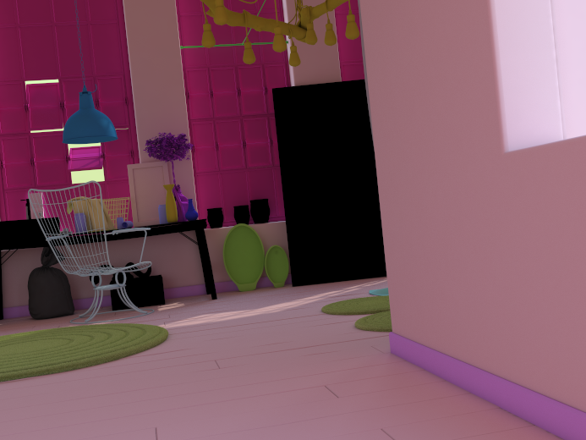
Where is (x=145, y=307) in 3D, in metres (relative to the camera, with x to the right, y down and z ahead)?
(-1.46, 0.87, 7.50)

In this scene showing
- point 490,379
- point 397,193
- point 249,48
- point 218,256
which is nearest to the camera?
point 490,379

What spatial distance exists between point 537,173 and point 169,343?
3285 mm

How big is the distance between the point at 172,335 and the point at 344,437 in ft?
9.91

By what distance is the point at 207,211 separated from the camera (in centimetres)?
833

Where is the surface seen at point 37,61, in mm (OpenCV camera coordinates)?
(-2734, -1698, 8128)

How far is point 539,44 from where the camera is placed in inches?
102

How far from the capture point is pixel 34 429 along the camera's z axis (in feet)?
10.3

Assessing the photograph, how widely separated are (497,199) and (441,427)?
32.3 inches

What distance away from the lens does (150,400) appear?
3.45m

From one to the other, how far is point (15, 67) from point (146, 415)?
5.94m

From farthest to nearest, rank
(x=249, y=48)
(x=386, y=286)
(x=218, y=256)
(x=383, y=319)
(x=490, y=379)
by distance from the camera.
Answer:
(x=218, y=256)
(x=386, y=286)
(x=249, y=48)
(x=383, y=319)
(x=490, y=379)

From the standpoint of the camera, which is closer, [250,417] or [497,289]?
[497,289]

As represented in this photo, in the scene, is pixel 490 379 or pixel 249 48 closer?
pixel 490 379

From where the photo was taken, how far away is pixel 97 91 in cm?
823

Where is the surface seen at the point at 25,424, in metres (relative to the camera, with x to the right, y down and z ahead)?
(-1.15, 0.88, 3.26)

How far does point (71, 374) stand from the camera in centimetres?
431

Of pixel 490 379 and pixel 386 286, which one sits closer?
pixel 490 379

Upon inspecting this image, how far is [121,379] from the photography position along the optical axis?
4017mm

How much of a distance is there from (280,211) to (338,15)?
240 centimetres

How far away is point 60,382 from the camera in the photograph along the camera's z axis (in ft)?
13.5

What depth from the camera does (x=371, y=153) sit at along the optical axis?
27.2 ft

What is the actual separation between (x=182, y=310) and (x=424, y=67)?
4.29 m
